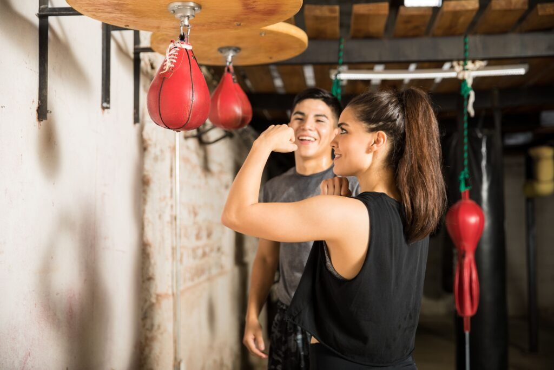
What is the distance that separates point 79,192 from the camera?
1787mm

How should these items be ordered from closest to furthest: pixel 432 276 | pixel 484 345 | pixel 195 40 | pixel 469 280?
pixel 195 40 → pixel 469 280 → pixel 484 345 → pixel 432 276

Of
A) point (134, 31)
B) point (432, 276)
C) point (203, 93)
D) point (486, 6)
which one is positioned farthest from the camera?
point (432, 276)

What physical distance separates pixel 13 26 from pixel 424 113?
1139 mm

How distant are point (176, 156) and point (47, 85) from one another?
2.31 feet

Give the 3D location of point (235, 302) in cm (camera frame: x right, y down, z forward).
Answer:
(-38, 107, 463)

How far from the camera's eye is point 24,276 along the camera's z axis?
1.43 metres

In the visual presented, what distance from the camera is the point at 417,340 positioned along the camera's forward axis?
666 centimetres

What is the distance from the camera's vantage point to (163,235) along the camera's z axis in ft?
8.11

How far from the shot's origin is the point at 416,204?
4.02ft

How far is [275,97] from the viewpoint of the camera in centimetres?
466

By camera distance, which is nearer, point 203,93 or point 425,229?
point 425,229

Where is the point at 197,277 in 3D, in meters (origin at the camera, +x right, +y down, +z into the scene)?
(-0.50, 0.59, 3.23)

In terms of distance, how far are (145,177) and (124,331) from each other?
0.71 m

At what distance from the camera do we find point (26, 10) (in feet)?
4.86

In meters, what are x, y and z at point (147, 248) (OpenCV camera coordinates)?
(-0.62, 0.31, 2.42)

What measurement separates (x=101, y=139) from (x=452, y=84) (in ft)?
11.3

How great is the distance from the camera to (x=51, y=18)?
163 centimetres

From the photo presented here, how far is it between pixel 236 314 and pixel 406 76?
2.64 m

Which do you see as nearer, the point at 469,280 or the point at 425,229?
the point at 425,229

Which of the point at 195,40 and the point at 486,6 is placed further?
the point at 486,6

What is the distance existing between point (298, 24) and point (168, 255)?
5.01ft

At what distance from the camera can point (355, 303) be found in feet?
3.93
